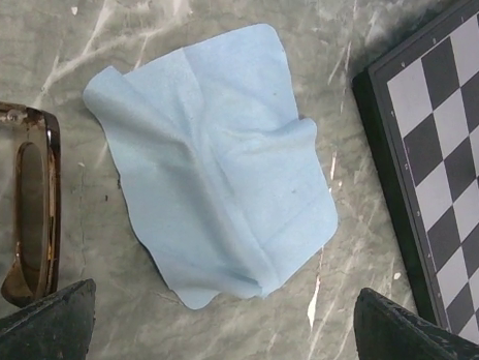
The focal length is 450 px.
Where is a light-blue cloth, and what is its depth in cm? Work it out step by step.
Pixel: (211, 137)
Edge pixels: (175, 50), (268, 293)
Size in pixels = √((268 − 175)² + (293 − 50)²) = 260 px
Real size ≈ 13.1 cm
Depth = focal length × real size / size in pixels = 450 × 13.1 / 260 = 22.7 cm
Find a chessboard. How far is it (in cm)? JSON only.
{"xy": [472, 97], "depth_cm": 31.0}
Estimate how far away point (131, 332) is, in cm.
20.5
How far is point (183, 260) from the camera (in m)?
0.21
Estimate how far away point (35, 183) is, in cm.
15.4
